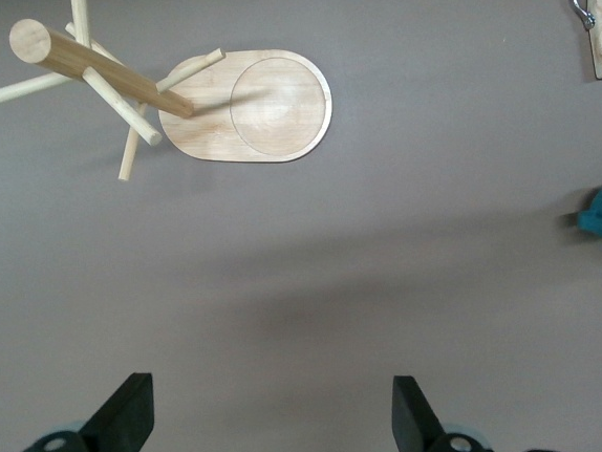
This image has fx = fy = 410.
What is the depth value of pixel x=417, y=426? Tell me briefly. Somewhere near 11.6 cm.
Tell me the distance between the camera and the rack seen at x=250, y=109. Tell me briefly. Roughly 50.7 cm from the viewpoint.
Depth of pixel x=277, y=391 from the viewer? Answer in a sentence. Its depth is about 57.4 cm.
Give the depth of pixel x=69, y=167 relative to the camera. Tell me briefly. 53.4 cm or so.
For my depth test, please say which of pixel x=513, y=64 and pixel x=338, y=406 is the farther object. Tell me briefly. pixel x=338, y=406
